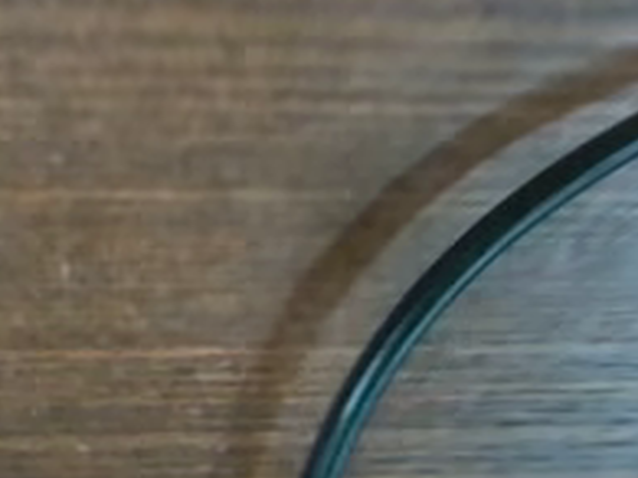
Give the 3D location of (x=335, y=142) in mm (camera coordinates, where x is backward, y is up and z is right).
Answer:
(-106, 9, 1)

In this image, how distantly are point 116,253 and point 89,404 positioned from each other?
1.5cm

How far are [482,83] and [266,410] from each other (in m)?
0.038

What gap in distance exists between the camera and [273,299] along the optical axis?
106mm

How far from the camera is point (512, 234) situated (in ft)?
0.363

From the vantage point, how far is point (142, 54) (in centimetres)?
10.0

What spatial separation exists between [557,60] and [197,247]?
3.9cm

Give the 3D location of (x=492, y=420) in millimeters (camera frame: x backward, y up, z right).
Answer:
(-114, -19, 17)

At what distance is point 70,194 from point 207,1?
0.072ft

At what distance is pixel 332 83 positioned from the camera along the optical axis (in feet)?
0.347

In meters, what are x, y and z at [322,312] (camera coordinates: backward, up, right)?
(-0.107, -0.007, 0.000)

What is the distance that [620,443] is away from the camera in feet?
0.390

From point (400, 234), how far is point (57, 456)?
0.131ft

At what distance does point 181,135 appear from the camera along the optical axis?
0.101 m

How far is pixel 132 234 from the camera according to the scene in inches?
3.96

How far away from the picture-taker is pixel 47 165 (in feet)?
0.320

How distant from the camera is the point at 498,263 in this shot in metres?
0.113
